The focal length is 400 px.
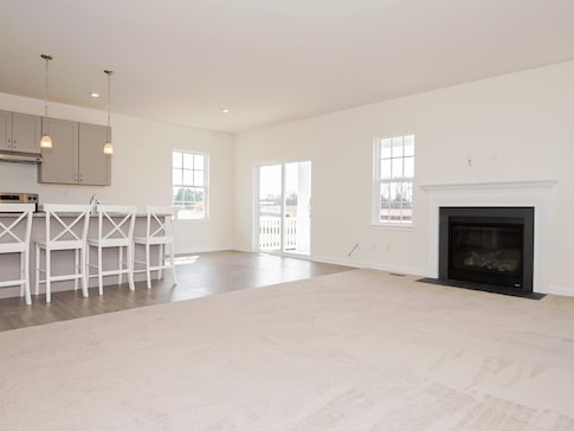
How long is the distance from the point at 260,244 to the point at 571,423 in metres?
7.30

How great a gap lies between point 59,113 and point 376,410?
7.07 m

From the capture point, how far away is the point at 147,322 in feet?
11.7

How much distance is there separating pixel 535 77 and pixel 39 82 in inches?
262

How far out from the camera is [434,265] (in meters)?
5.71

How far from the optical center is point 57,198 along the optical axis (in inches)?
276

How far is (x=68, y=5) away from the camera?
3535mm

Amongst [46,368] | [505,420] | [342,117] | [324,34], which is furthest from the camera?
[342,117]

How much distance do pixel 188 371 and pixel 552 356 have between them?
2.48m

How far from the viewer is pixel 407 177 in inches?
246

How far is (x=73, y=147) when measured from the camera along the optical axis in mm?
6853

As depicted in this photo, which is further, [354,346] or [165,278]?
[165,278]

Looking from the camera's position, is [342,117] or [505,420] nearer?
[505,420]

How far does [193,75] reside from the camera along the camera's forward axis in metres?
5.29

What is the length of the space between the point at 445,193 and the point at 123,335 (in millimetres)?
4453

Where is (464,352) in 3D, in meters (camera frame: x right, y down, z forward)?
(1.28, 0.98, 2.81)

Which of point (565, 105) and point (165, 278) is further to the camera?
point (165, 278)

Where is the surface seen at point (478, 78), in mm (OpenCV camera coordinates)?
(2598, -1851, 5237)

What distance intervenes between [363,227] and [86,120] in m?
5.27

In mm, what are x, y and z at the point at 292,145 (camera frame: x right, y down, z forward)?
(129, -1430, 8026)

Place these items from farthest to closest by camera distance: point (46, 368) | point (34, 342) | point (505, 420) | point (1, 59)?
1. point (1, 59)
2. point (34, 342)
3. point (46, 368)
4. point (505, 420)

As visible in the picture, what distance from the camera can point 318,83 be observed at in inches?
218

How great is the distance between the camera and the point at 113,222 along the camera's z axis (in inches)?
195
